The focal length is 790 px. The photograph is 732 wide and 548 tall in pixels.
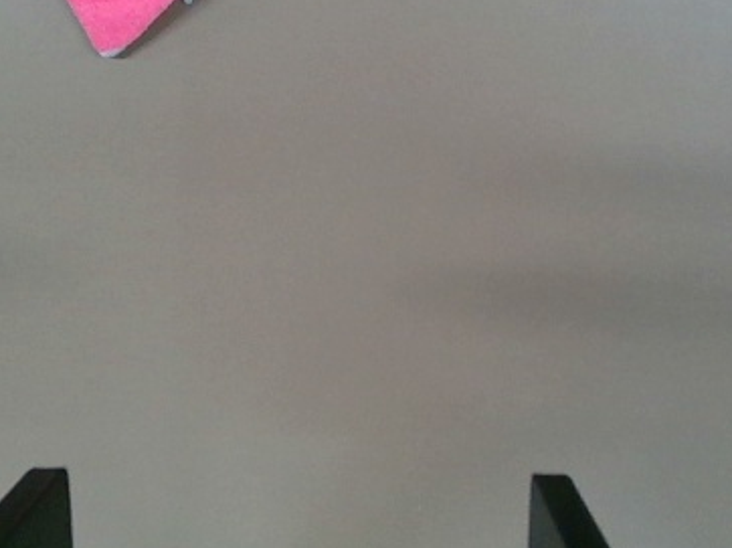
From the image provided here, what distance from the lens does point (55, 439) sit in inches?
25.39

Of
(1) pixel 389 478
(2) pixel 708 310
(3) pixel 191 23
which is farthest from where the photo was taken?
(1) pixel 389 478

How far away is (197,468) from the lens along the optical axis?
65.9cm

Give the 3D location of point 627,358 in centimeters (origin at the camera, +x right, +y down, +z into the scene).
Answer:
(21.0, 6.7, 63.7)

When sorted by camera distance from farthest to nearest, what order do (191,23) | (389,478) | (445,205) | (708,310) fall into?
(389,478) → (708,310) → (445,205) → (191,23)

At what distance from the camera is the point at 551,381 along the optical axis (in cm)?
64.1

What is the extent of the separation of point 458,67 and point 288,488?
1.215 ft

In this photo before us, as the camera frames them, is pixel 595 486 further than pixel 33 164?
Yes

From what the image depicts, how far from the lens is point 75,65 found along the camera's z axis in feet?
1.765

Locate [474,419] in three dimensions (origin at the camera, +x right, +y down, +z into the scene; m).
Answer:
(0.088, 0.117, 0.652)

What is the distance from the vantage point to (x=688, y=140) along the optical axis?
0.573 m

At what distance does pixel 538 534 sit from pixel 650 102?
482 mm

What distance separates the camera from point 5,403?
24.84 inches

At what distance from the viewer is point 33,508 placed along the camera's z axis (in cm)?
13.5

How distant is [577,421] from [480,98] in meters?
0.282

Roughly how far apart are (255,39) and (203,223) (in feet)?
0.464

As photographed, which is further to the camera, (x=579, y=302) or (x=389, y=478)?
(x=389, y=478)

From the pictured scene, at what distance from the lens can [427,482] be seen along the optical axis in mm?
672

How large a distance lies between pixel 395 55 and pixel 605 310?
0.259m

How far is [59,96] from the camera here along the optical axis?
1.788ft

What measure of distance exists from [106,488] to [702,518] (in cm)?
50.9

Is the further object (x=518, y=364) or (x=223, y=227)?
(x=518, y=364)

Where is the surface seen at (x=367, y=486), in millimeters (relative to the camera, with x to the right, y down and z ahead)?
(1, 176, 671)
